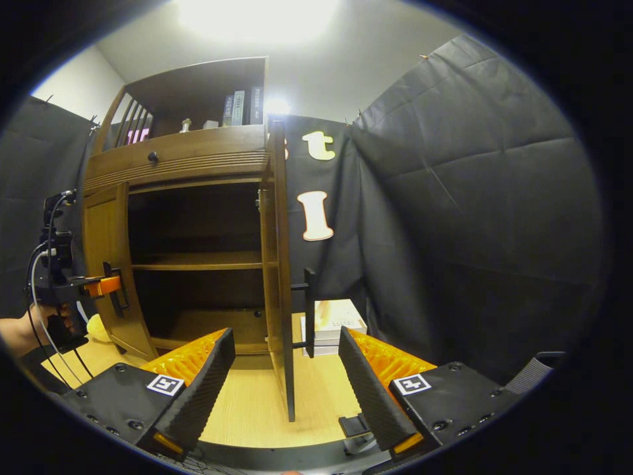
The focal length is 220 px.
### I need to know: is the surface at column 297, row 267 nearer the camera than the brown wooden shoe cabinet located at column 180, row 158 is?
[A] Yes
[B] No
B

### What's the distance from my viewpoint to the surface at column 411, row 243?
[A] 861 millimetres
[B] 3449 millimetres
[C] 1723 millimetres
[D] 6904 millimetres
A

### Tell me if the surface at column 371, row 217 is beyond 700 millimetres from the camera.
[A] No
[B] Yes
B

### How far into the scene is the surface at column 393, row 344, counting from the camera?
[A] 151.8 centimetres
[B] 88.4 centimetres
B

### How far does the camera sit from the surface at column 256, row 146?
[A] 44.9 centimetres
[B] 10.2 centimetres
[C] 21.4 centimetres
A

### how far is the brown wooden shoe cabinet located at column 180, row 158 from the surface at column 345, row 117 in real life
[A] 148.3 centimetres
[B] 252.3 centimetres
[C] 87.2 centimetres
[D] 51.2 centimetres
A

